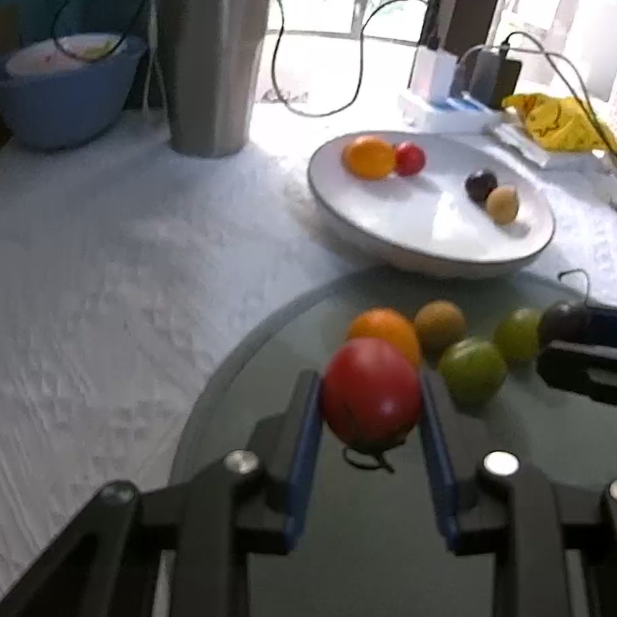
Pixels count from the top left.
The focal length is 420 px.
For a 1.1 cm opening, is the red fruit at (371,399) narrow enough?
No.
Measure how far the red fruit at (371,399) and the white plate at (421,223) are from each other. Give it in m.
0.197 m.
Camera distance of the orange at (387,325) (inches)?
7.0 in.
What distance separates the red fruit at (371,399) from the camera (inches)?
4.0 in.
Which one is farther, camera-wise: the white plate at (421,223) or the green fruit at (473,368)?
The white plate.
